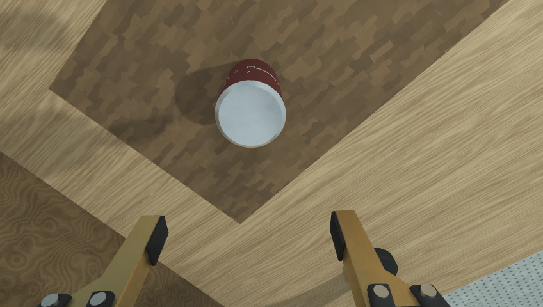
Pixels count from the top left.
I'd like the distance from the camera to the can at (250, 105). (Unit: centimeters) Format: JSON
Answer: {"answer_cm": 25.4}
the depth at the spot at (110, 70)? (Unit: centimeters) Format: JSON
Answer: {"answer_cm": 35.2}
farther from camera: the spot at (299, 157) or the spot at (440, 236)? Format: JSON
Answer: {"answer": "spot at (440, 236)"}
